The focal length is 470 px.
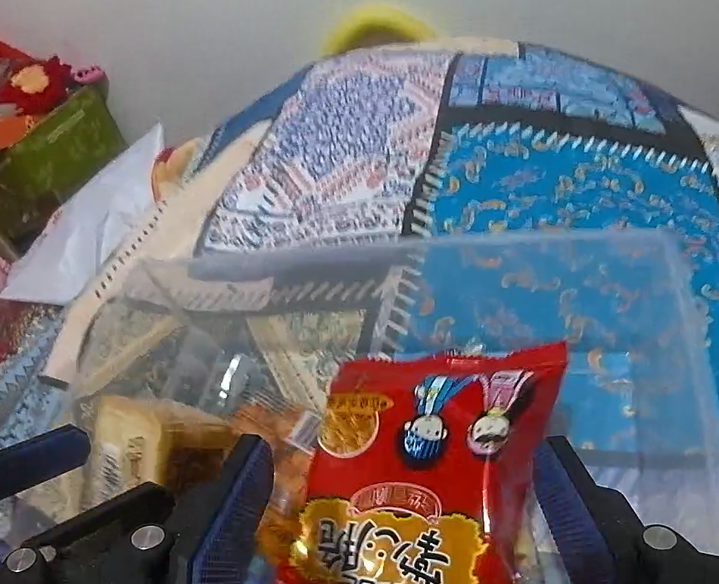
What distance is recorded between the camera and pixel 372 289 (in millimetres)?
269

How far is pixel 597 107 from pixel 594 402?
0.917 ft

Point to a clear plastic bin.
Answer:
(680, 313)

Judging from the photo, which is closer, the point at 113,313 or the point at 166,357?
the point at 166,357

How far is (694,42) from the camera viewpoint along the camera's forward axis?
0.860 m

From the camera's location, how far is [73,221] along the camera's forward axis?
802mm

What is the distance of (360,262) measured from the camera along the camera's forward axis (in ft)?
0.942

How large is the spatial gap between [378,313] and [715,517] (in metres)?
0.196

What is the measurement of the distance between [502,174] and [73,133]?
59.11 inches

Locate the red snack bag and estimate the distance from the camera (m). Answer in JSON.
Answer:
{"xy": [430, 510], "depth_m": 0.127}

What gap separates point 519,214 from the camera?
0.269 m

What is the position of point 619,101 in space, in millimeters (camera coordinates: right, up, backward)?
(230, 179, -354)

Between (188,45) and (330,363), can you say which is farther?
(188,45)

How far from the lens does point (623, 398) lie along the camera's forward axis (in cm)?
18.1

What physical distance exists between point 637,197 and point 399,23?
3.356 ft

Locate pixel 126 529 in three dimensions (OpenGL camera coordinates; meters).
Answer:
(-0.069, -0.066, -0.109)

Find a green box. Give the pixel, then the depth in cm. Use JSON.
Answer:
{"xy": [44, 162], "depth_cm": 118.3}

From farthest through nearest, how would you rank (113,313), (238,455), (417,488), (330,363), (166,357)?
(113,313) → (166,357) → (330,363) → (417,488) → (238,455)

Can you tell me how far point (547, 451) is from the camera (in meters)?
0.100

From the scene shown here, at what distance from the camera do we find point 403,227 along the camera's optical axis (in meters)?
0.291
